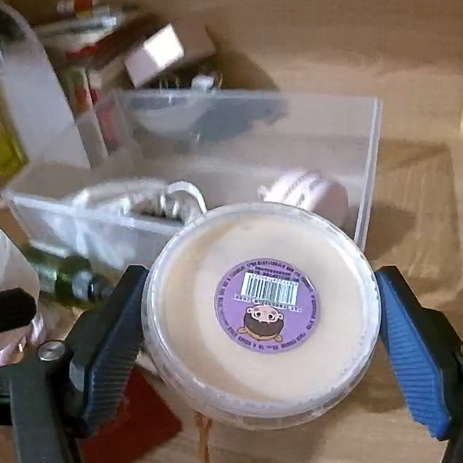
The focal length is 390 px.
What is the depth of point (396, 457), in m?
0.151
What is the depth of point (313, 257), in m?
0.114
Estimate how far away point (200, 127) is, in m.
0.360
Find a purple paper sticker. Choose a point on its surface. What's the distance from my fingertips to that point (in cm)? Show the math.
Where the fingertips would meet: at (264, 282), depth: about 12.9 cm
Purple paper sticker: at (264, 301), depth: about 10.6 cm
Ahead = object depth - fingertip depth = 10.6 - 12.9 = -2.3 cm
Right of the fingertips: about 0.0 cm
Down from the fingertips: about -0.1 cm
Straight-line distance = sqrt(ahead^2 + right^2 + down^2) = sqrt((-2.3)^2 + 0.0^2 + (-0.1)^2) = 2.3 cm
